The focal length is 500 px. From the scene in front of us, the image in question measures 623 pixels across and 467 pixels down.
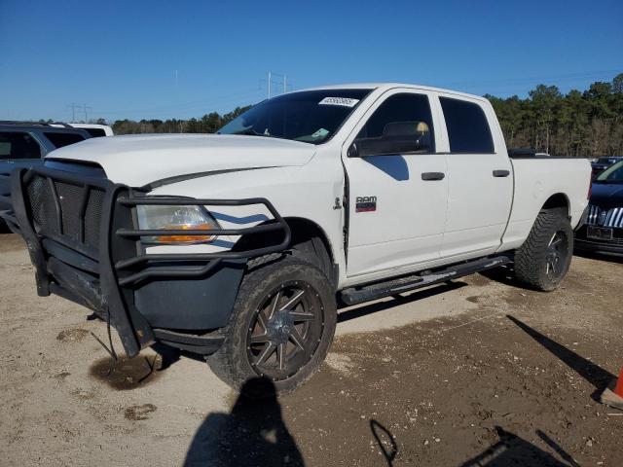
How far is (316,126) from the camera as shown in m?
3.79

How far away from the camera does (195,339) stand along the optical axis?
111 inches

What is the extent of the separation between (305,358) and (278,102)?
7.47 feet

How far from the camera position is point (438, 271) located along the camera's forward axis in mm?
4637

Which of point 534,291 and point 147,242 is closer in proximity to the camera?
point 147,242

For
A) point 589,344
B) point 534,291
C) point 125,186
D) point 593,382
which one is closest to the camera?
point 125,186

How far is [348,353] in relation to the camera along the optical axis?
396 centimetres

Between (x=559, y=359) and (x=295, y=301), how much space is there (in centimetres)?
226

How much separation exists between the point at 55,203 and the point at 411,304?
3.53 meters

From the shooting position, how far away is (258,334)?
316cm

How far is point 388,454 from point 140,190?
1928 mm

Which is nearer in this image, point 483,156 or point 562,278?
point 483,156

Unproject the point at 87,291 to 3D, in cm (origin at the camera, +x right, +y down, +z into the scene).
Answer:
(-122, 32, 275)

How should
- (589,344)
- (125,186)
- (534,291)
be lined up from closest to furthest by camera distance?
(125,186)
(589,344)
(534,291)

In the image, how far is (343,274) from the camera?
364cm

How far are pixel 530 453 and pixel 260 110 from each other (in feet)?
10.9

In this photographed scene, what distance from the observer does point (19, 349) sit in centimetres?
385

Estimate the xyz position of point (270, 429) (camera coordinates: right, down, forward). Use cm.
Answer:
(-24, 113, 291)

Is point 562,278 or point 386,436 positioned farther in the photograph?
point 562,278

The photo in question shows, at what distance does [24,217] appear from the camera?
3.03 m

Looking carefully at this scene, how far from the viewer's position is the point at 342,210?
344cm

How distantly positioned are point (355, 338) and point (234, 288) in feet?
5.82

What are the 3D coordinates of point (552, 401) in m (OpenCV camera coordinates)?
(1.58, 1.10, 3.31)
